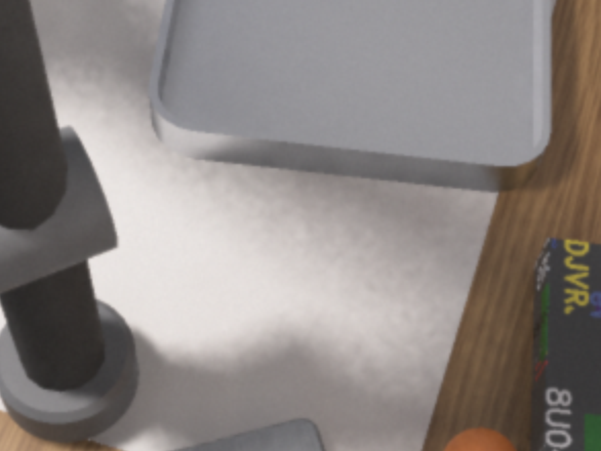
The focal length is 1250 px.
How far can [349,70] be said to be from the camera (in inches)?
29.65

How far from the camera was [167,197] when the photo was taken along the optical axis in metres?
0.71

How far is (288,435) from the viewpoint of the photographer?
2.061 ft

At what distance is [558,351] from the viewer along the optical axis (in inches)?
24.93

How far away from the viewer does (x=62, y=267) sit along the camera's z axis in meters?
0.50

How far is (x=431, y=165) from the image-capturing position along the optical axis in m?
0.70
